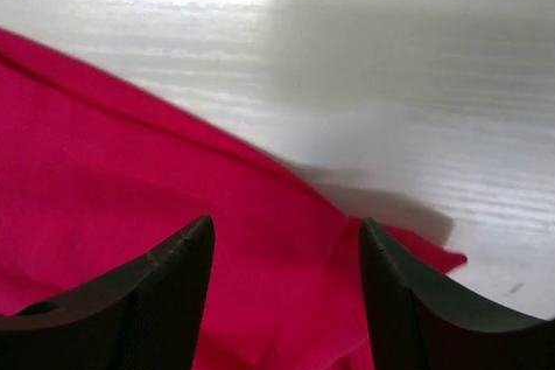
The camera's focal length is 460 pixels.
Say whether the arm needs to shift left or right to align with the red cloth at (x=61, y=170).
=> left
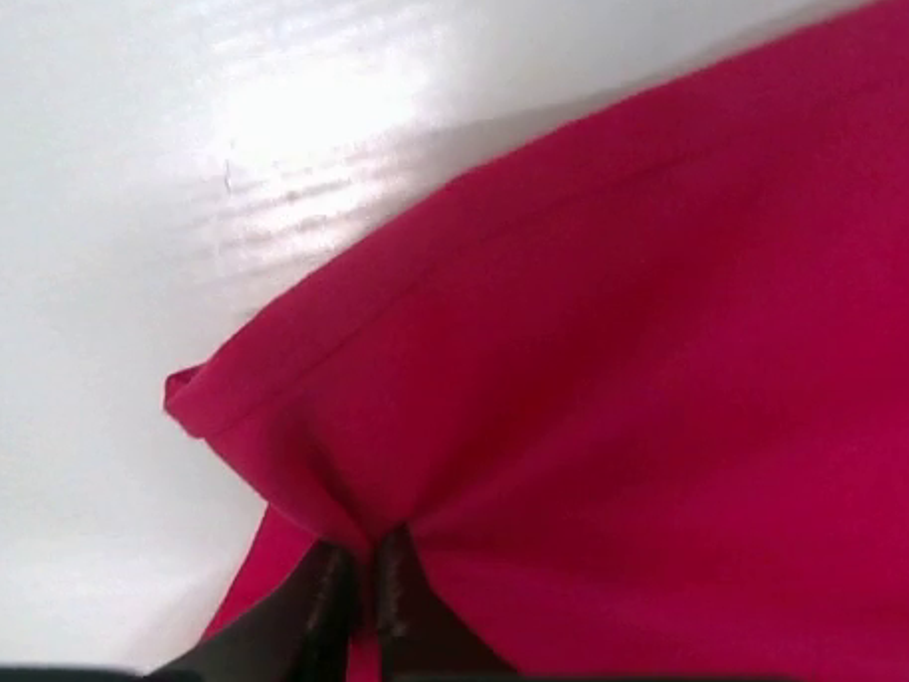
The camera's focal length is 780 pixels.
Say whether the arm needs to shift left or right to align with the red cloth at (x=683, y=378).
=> right
